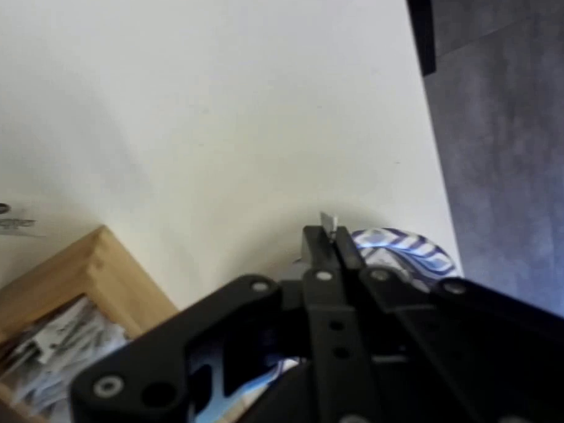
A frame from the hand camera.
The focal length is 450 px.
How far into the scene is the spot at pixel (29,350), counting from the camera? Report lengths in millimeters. I'd estimate 230mm.
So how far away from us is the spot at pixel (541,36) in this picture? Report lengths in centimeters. The depth is 130.5cm.
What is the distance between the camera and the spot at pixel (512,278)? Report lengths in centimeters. Somewhere near 167.2cm.
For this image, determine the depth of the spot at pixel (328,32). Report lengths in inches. That's 10.3in.
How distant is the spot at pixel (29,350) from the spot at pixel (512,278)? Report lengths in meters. 1.729m
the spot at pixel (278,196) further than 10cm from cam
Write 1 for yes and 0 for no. 1
